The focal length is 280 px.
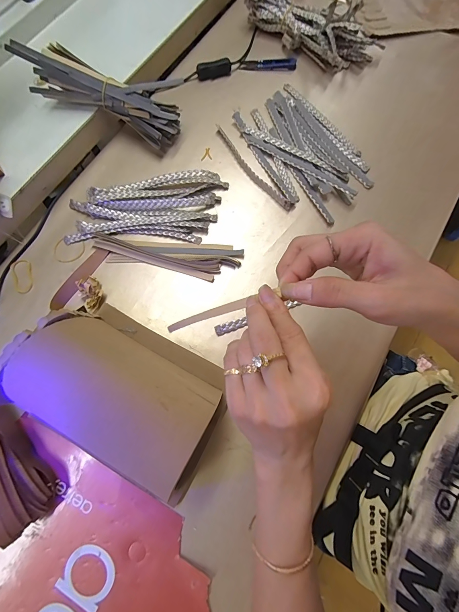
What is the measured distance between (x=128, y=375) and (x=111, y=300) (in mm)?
156

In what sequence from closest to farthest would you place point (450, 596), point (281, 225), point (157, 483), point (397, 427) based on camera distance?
point (450, 596), point (157, 483), point (397, 427), point (281, 225)

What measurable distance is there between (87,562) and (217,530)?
0.15m

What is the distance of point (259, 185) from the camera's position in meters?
0.44

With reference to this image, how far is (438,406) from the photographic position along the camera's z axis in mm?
343

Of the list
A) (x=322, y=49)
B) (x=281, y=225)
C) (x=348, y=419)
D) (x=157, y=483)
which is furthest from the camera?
(x=322, y=49)

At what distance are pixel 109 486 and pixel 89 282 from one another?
255mm

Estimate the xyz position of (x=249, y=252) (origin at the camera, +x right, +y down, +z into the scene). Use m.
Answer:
(0.028, -0.078, 0.409)

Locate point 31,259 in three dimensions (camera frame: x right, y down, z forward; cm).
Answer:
(-29.4, -6.9, 40.4)

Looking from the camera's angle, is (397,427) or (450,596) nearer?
(450,596)

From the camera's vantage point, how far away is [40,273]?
397 mm

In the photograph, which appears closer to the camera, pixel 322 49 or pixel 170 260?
pixel 170 260

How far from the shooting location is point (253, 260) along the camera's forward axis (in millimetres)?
406

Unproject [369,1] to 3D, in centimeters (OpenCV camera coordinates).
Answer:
(26.8, -58.5, 55.0)

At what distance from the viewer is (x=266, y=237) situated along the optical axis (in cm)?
41.7

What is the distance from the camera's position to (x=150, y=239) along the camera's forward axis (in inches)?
16.30

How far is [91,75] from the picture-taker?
0.40 meters

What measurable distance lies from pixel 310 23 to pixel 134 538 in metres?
0.80

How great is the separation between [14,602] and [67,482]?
120mm

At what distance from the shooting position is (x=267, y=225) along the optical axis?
1.385 ft

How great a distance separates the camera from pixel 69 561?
0.30m

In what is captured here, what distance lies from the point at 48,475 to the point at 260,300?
32.2cm
